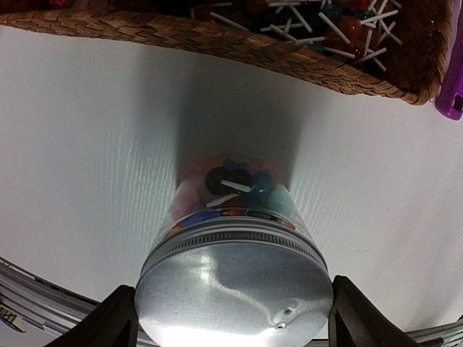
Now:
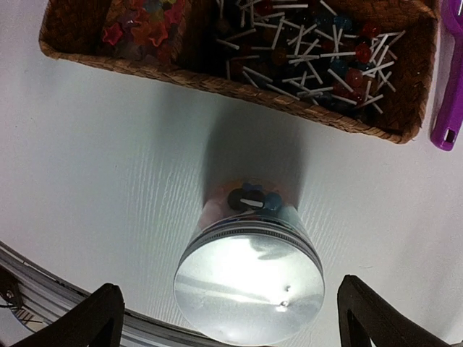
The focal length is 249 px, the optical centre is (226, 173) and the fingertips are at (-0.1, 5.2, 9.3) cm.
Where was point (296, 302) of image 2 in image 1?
[295, 321]
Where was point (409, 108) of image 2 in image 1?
[423, 62]
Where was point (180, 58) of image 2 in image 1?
[123, 1]
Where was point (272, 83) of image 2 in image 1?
[247, 31]
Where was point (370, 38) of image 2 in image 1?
out of view
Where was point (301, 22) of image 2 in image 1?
out of view
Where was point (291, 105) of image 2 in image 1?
[271, 47]
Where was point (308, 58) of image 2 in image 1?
[293, 2]
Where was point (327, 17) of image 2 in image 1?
out of view
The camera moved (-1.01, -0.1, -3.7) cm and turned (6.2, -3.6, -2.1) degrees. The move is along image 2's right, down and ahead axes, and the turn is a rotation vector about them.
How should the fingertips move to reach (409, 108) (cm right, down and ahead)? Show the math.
Match in image 1: (423, 62)
Lens distortion: too large to triangulate
Depth by eye ~ 12.5 cm
Right of the camera ~ 11.7 cm
Down from the camera ~ -4.2 cm
Offset = (right, down, depth) - fingertips = (11.7, -4.2, 12.5) - (-0.1, 5.2, 9.3) = (11.8, -9.4, 3.2) cm
Between the fingers? no
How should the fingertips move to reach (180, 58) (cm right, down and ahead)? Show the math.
Match in image 1: (123, 1)
Lens distortion: too large to triangulate
Depth by eye ~ 12.6 cm
Right of the camera ~ -2.5 cm
Down from the camera ~ -6.4 cm
Offset = (right, down, depth) - fingertips = (-2.5, -6.4, 12.6) - (-0.1, 5.2, 9.3) = (-2.4, -11.6, 3.3) cm
Between the fingers? no
